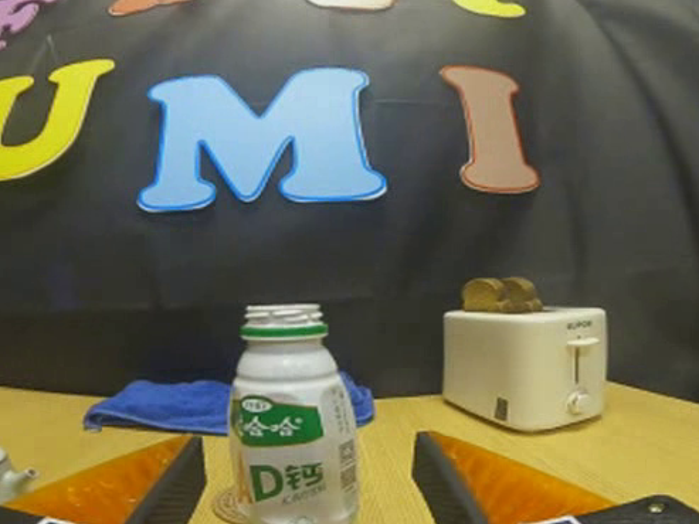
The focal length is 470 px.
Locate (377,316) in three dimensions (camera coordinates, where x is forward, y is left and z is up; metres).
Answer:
(0.710, -0.046, -0.098)

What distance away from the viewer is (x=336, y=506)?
0.648ft

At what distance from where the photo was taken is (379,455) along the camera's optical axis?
431 millimetres

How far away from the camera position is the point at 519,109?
2.535ft

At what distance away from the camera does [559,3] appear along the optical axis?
0.81 metres

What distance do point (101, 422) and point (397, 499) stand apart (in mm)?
386

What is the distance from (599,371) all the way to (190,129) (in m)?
0.70

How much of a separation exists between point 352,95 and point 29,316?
684mm

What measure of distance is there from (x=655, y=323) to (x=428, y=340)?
505 mm

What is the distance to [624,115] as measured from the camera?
791 mm

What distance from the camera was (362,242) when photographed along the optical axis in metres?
0.71

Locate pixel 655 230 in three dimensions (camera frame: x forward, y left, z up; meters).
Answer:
(0.779, -0.639, 0.081)

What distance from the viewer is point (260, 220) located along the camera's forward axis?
678mm

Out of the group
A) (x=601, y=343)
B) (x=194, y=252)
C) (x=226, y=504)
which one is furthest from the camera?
(x=194, y=252)

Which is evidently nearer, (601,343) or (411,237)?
(601,343)

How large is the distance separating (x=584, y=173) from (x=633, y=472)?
64.8 cm

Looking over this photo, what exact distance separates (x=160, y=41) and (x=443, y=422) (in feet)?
2.79

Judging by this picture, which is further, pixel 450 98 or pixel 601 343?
pixel 450 98

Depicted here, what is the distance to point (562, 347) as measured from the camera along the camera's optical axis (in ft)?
1.50

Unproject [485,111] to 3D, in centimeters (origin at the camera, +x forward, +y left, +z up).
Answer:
(75.9, -25.3, 31.2)

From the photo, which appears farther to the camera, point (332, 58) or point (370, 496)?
point (332, 58)

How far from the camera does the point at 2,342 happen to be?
1.907 ft

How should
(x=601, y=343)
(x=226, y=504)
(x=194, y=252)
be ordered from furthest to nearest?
(x=194, y=252), (x=601, y=343), (x=226, y=504)
